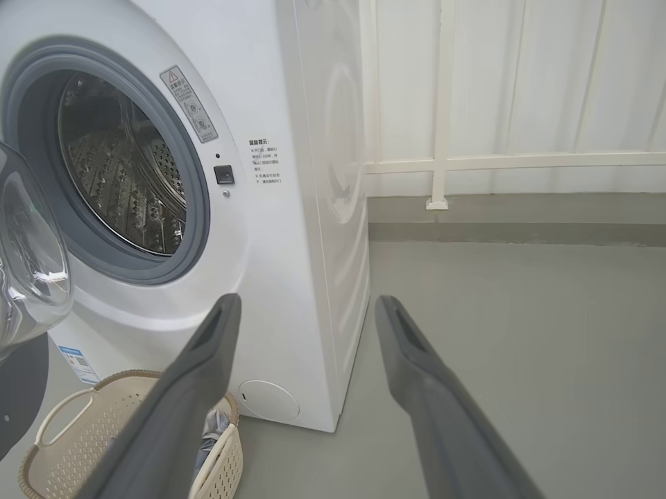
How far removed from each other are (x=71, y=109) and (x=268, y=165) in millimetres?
414

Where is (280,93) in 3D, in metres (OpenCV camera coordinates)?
(-0.050, -0.146, 0.326)

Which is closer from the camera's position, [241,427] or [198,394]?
[198,394]

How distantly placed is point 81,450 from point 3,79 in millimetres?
561

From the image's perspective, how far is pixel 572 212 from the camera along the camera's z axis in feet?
3.744

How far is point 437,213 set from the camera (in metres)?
1.237

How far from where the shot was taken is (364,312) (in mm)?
827

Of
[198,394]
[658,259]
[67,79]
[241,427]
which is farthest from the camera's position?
[658,259]

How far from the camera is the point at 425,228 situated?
1184mm

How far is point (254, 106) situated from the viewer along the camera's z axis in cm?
33.5

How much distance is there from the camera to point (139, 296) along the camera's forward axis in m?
0.529

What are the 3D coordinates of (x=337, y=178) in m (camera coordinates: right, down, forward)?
(0.004, -0.105, 0.520)

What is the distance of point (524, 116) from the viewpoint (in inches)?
45.38

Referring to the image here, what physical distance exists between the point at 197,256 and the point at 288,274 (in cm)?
14.3

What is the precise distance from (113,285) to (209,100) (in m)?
0.365

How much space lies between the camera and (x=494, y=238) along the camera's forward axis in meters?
1.146

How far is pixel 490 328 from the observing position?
79.9 centimetres

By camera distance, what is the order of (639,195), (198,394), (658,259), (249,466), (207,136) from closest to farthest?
(198,394) → (207,136) → (249,466) → (658,259) → (639,195)

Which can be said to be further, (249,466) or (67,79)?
(249,466)

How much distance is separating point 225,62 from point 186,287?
315 millimetres

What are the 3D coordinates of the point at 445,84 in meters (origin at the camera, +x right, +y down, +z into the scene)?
(0.333, -0.497, 1.103)

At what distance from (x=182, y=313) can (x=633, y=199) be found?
140.5cm

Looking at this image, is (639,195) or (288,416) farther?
(639,195)
